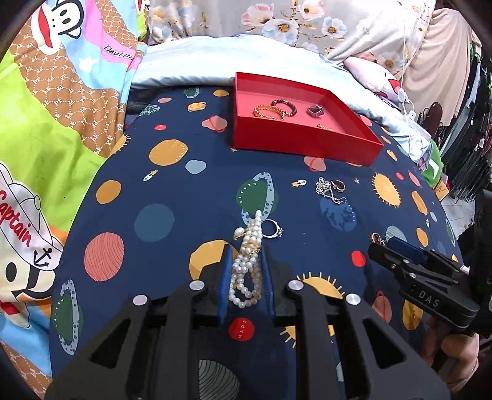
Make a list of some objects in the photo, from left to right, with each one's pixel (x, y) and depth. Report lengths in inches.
1. light blue blanket: [192, 61]; 16.6 in
2. silver ring: [316, 111]; 14.1 in
3. red box: [340, 134]; 9.0 in
4. pink cartoon pillow: [374, 77]; 28.2 in

